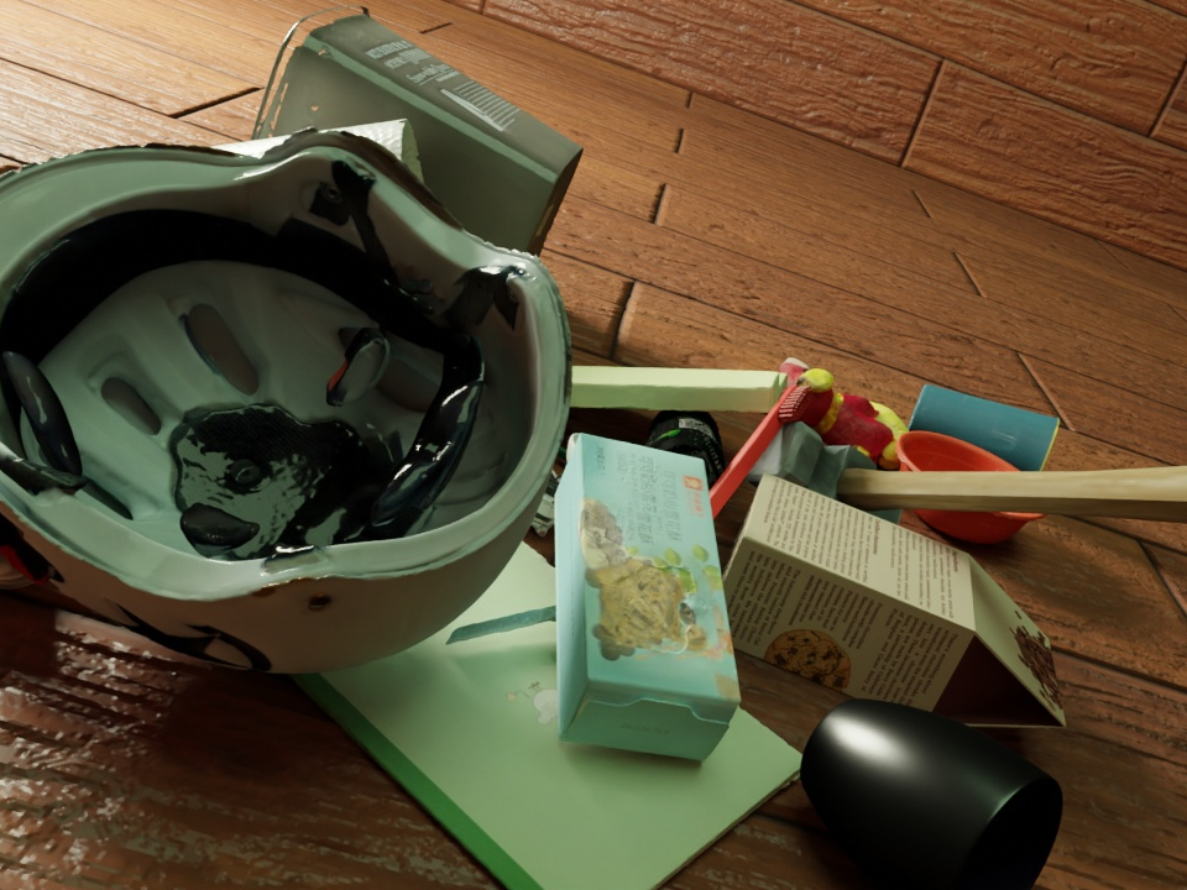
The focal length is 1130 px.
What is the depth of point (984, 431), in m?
0.980
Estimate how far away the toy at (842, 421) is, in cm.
95.9
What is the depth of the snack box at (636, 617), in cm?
57.7
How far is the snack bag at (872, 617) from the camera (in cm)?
67.8
